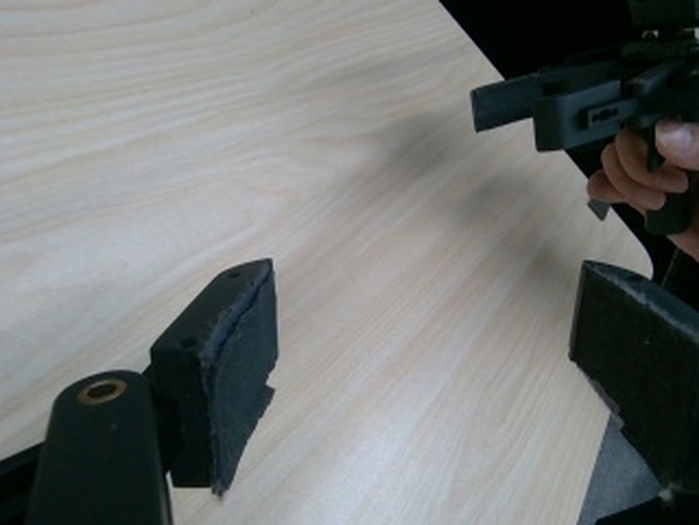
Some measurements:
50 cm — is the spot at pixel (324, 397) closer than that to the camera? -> yes
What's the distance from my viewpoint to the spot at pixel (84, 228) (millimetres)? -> 191 mm
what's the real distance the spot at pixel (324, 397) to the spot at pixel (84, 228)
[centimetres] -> 11.8 cm
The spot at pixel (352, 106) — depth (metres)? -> 0.312 m
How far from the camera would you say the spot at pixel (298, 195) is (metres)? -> 0.254 m
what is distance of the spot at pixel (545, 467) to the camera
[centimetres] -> 25.1 cm
